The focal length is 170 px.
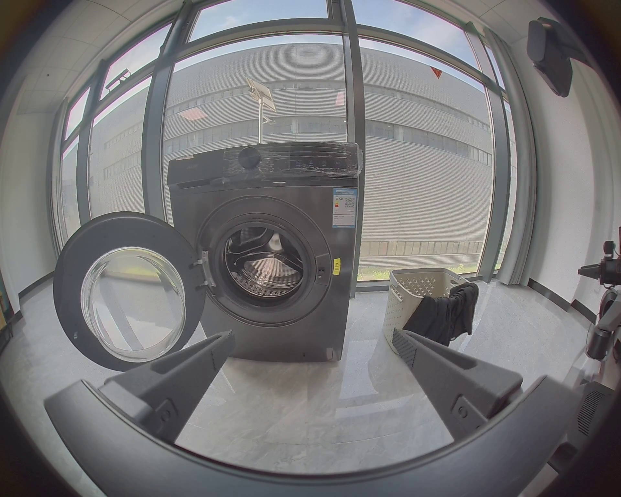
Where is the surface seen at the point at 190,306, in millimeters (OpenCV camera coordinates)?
(-384, 189, 456)

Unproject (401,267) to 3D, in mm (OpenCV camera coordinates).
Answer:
(740, 150, 1250)

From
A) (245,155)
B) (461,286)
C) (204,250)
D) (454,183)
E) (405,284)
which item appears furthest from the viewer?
(454,183)

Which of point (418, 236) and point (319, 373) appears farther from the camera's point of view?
point (418, 236)

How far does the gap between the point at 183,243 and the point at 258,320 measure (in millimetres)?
371

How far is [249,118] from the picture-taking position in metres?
0.905

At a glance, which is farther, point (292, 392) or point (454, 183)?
point (454, 183)

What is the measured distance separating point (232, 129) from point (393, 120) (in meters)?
1.079

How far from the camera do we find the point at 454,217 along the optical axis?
1113mm

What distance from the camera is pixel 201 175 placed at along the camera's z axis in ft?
1.354

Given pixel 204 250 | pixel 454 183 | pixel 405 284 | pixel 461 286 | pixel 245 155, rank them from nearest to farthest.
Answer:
pixel 245 155 < pixel 204 250 < pixel 461 286 < pixel 405 284 < pixel 454 183

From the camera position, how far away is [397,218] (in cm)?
111.8

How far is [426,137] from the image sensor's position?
0.900 m

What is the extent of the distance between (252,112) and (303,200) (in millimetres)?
963

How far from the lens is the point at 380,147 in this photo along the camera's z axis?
0.950m

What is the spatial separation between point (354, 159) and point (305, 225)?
23.0cm

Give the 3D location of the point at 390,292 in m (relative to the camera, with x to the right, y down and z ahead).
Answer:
(0.386, 0.213, 0.747)

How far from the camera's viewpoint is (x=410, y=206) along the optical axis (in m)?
1.085

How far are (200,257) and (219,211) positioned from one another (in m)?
0.181

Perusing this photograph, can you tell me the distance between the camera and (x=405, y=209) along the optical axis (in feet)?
3.594

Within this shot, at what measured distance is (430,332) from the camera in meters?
0.538

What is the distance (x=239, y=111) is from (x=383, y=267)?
1.546 m

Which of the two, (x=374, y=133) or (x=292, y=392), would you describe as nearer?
(x=292, y=392)
